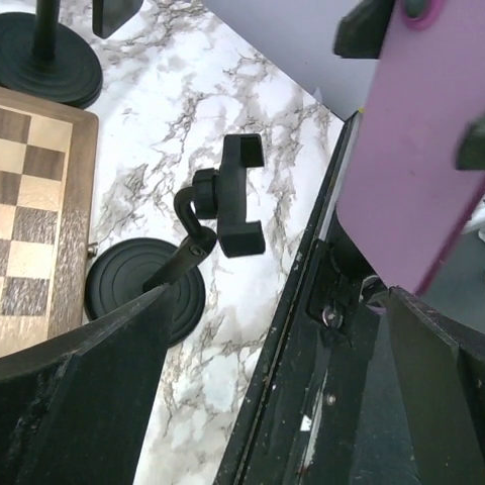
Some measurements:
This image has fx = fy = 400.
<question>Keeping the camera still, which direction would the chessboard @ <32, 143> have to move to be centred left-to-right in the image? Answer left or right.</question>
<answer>right</answer>
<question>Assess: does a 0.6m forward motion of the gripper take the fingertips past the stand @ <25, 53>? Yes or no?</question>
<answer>yes</answer>
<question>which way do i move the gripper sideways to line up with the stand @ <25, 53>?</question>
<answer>left</answer>
